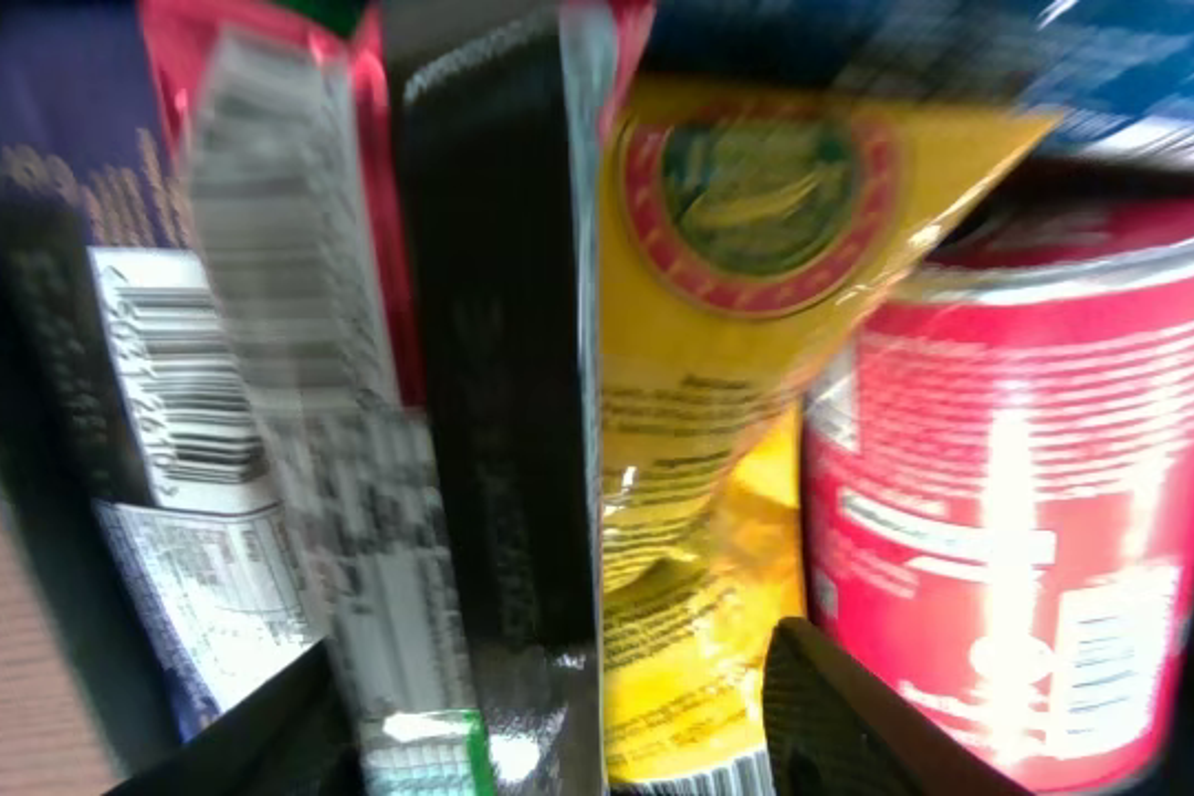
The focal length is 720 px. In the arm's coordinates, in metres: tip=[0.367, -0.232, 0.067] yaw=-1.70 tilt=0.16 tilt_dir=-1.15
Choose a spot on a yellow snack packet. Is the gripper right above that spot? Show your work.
Yellow snack packet: at (781, 195)
Going straight down, the gripper lands at: (565, 653)
Error right in the image ≈ 0.022 m
Error up in the image ≈ 0.059 m
Image right, in the arm's axes = (cos(yaw), sin(yaw)) = (cos(-1.70), sin(-1.70)) = (-0.129, -0.992)
Image up, in the arm's axes = (-sin(yaw), cos(yaw)) = (0.992, -0.129)
Move = error right × image right + error up × image up = 0.022 × (-0.129, -0.992) + 0.059 × (0.992, -0.129) = (0.056, -0.029) m
Goal = tip + move = (0.367, -0.232) + (0.056, -0.029) = (0.423, -0.261) m
Distance to move = √(0.056² + (-0.029)²) = 0.063 m
Lined up (within 0.02 m)? 0.063 ≥ 0.02, so no
